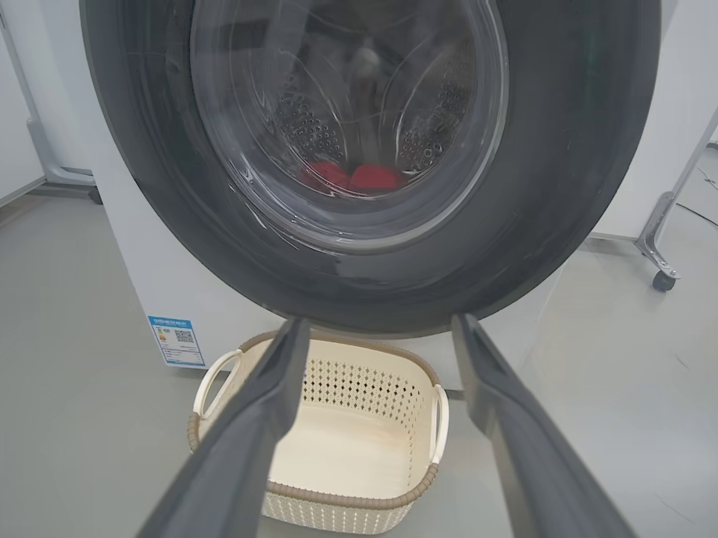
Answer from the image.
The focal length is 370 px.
### Pick the nearer of the spot at pixel column 470, row 116 and the spot at pixel column 579, row 312.
the spot at pixel column 470, row 116

### What's the range from the camera to the spot at pixel column 173, row 379?
0.632 metres

### Could you estimate how far the spot at pixel column 345, row 235 is from the camera?
0.445 metres

### Quick one: depth of the spot at pixel column 652, row 241?
1.050 metres

### Depth reading at the spot at pixel column 384, row 277?
0.410 metres

### how far away is the spot at pixel column 581, row 415 from the camera in this shot
0.619 metres

